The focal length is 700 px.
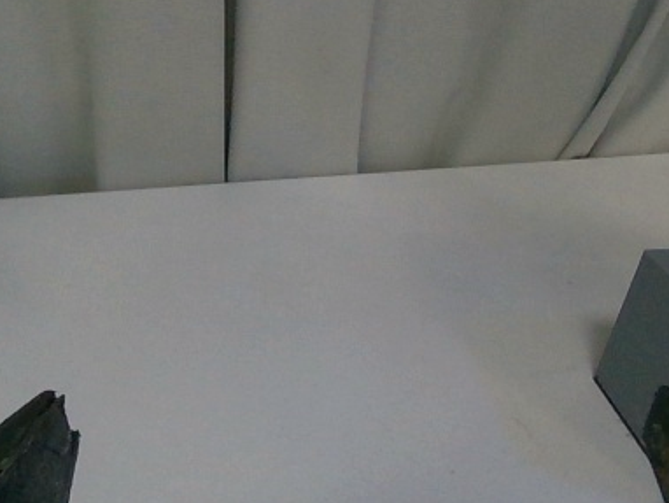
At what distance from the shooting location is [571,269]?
0.482m

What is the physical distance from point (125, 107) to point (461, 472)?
33.3 cm

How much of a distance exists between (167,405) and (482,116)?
13.96 inches

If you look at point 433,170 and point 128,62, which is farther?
point 433,170

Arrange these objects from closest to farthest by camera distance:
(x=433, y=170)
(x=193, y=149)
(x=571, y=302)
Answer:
(x=571, y=302), (x=193, y=149), (x=433, y=170)

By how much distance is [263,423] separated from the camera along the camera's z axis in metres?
0.345

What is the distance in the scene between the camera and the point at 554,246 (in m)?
0.507

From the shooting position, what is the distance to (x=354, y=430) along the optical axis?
13.55 inches

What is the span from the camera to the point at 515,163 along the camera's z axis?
2.001 feet

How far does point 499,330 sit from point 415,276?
0.232 ft

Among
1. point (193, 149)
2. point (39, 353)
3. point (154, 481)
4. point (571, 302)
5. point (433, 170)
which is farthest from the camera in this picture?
point (433, 170)

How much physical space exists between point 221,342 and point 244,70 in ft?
0.667

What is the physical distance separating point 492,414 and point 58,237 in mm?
311

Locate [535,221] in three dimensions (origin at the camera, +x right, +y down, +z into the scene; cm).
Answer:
(14.9, -2.2, 53.4)

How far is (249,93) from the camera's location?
1.658 ft

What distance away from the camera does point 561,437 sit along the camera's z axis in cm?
34.9

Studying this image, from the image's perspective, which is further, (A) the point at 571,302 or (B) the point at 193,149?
(B) the point at 193,149

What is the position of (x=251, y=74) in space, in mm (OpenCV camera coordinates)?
(-59, -124, 495)

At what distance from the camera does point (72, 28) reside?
46.5cm

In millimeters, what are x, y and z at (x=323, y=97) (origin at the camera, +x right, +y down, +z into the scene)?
(-9, -112, 517)

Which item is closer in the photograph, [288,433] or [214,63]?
[288,433]

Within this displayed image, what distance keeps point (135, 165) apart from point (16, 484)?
46.7cm

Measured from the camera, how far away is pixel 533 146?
1.972 feet
